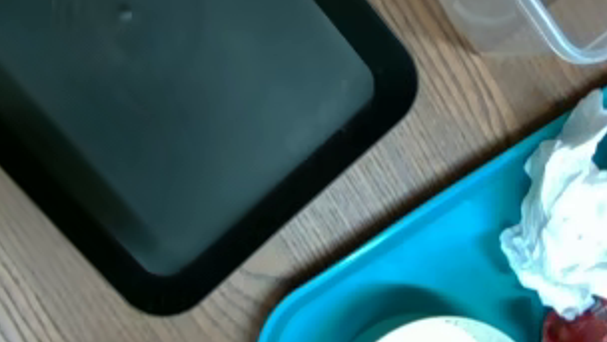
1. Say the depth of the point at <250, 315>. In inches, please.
About 14.4 inches from the camera.
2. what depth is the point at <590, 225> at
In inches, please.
About 13.4 inches from the camera.
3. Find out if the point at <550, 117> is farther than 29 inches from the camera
no
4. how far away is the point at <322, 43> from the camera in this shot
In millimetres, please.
Looks like 360 millimetres.
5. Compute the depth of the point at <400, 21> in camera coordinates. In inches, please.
14.5 inches or so.
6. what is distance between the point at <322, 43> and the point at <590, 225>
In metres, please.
Somewhere around 0.170 metres.
